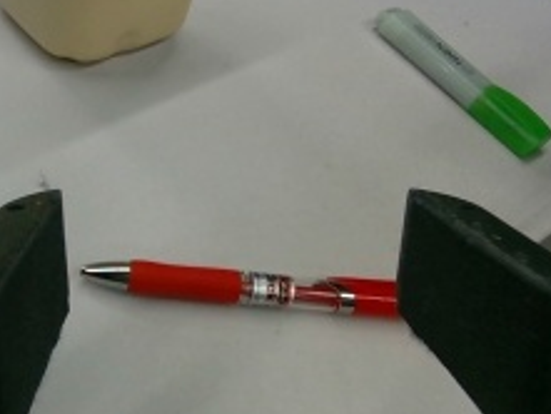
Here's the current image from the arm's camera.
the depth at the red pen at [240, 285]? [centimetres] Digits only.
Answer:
19.0
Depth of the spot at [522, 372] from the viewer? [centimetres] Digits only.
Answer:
8.0
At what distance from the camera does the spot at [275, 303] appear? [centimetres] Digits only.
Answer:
19.4
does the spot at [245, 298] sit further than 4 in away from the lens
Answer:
yes
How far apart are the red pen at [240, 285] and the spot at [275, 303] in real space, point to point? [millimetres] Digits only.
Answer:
14
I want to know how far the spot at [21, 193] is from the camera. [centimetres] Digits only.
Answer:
19.0
